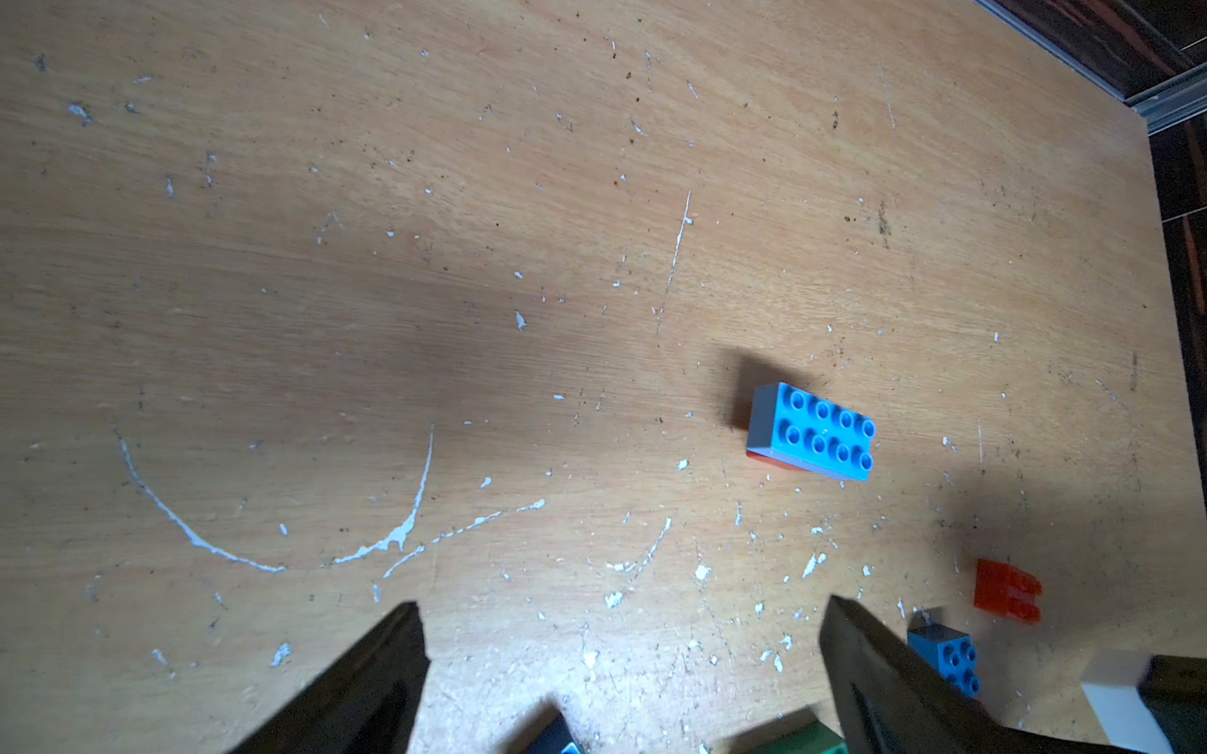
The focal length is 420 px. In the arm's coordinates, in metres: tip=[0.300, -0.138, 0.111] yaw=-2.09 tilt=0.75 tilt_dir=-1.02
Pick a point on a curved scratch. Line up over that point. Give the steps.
Curved scratch: at (403, 533)
Going straight down, the gripper lands at: (522, 540)
Error right in the picture ≈ -0.048 m
Error up in the picture ≈ 0.006 m
Picture right, in the arm's axes = (cos(yaw), sin(yaw)) = (cos(-2.09), sin(-2.09)) = (-0.496, -0.868)
Picture up, in the arm's axes = (-sin(yaw), cos(yaw)) = (0.868, -0.496)
Move = error right × picture right + error up × picture up = -0.048 × (-0.496, -0.868) + 0.006 × (0.868, -0.496) = (0.029, 0.039) m
Goal = tip + move = (0.300, -0.138) + (0.029, 0.039) = (0.329, -0.099) m
Length of the move = √(0.029² + 0.039²) = 0.049 m
Lined up to begin with (within 0.02 m)? 0.049 ≥ 0.02, so no
